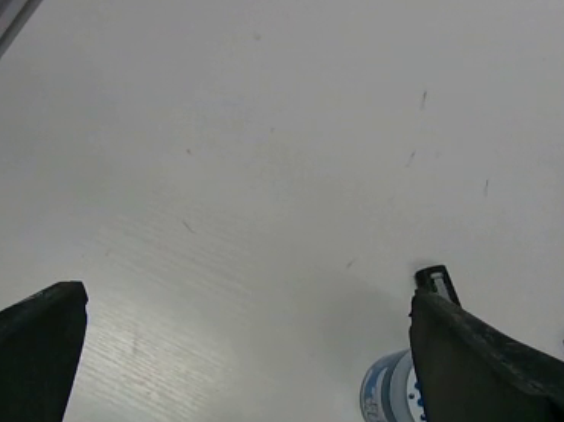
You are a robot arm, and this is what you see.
The 3D distance between the point at (12, 390) and the point at (308, 302) comes to 30.8 centimetres.
Straight-line distance, the point at (194, 113) to the point at (447, 337): 34.9 centimetres.
The distance from the camera to the point at (531, 166) is 48.4 centimetres.
Measured from the camera, the point at (308, 302) is 40.7 centimetres away.
The vector from the point at (483, 335) to the point at (531, 166) has a length of 41.5 centimetres.
From the look of it, the point at (447, 337) is 11.7 centimetres from the camera.
Of the point at (194, 113) and the point at (12, 390), the camera is closer to the point at (12, 390).
Relative to the camera, the point at (93, 26) sits at a depth of 44.7 centimetres.
